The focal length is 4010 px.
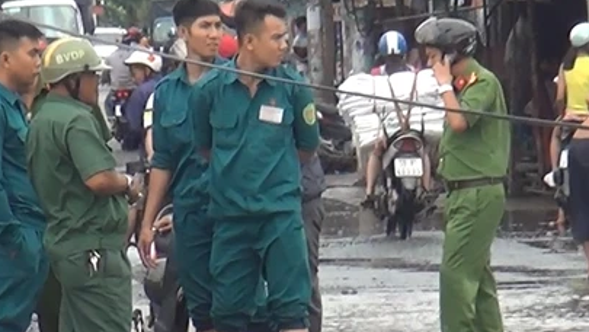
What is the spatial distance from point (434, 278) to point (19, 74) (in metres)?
13.0

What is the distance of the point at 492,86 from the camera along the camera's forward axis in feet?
61.2

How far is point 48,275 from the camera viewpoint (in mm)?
16127

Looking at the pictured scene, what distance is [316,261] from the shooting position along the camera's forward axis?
711 inches

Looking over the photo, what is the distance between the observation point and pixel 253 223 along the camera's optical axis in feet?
51.5

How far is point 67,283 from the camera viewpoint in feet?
48.3

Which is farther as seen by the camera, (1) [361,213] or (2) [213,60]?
(1) [361,213]

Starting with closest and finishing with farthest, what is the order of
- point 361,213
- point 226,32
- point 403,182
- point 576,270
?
point 226,32 < point 576,270 < point 403,182 < point 361,213

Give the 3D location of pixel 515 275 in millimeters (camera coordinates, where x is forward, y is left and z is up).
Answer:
(28117, -1546, -769)

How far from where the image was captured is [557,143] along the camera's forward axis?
30.5 meters

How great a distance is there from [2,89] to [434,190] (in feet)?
70.2

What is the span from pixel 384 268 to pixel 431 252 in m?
2.09

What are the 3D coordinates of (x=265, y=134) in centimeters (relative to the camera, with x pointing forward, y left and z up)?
(1574, 11, 12)

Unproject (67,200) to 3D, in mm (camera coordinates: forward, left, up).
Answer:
(14809, 838, -126)

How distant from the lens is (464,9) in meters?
49.0

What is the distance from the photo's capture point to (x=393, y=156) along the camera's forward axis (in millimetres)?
34239

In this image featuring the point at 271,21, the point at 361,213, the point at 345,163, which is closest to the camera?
the point at 271,21

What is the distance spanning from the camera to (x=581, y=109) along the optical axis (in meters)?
28.8

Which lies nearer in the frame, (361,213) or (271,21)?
(271,21)

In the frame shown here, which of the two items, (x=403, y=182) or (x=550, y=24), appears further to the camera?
(x=550, y=24)

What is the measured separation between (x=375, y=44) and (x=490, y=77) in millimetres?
36091

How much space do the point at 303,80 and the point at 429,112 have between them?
20.0 meters

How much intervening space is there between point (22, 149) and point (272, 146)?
3.52 feet
